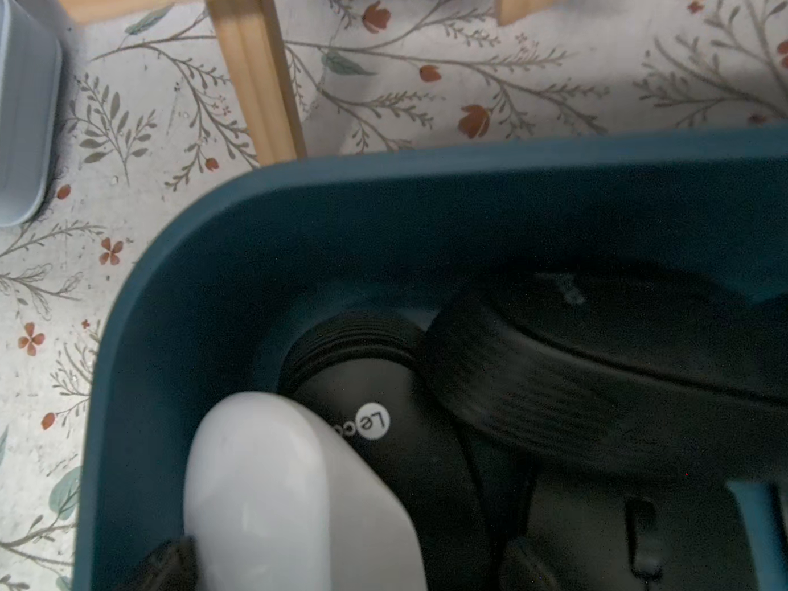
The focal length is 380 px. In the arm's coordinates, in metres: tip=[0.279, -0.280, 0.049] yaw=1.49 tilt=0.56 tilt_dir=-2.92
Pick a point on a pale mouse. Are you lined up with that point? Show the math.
Pale mouse: at (305, 532)
Where the gripper would land: (343, 558)
Offset right in the picture ≈ -0.005 m
Offset up in the picture ≈ 0.013 m
Picture right, in the arm's axes = (cos(yaw), sin(yaw)) = (cos(1.49), sin(1.49)) = (0.081, 0.997)
Picture up, in the arm's axes = (-sin(yaw), cos(yaw)) = (-0.997, 0.081)
Move = offset right · picture right + offset up · picture up = -0.005 · (0.081, 0.997) + 0.013 · (-0.997, 0.081) = (-0.013, -0.004) m
New position = tip + move = (0.279, -0.280) + (-0.013, -0.004) = (0.266, -0.284) m
Length of the move = √((-0.013)² + (-0.004)²) = 0.014 m
Lined up (within 0.02 m)? 0.014 < 0.02, so yes
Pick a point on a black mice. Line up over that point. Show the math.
Black mice: at (418, 455)
Where the gripper would land: (343, 558)
Offset right in the picture ≈ 0.019 m
Offset up in the picture ≈ 0.022 m
Picture right, in the arm's axes = (cos(yaw), sin(yaw)) = (cos(1.49), sin(1.49)) = (0.081, 0.997)
Picture up, in the arm's axes = (-sin(yaw), cos(yaw)) = (-0.997, 0.081)
Move = offset right · picture right + offset up · picture up = 0.019 · (0.081, 0.997) + 0.022 · (-0.997, 0.081) = (-0.020, 0.021) m
New position = tip + move = (0.279, -0.280) + (-0.020, 0.021) = (0.259, -0.259) m
Length of the move = √((-0.020)² + 0.021²) = 0.029 m
Already lined up (within 0.02 m)? 0.029 ≥ 0.02, so no
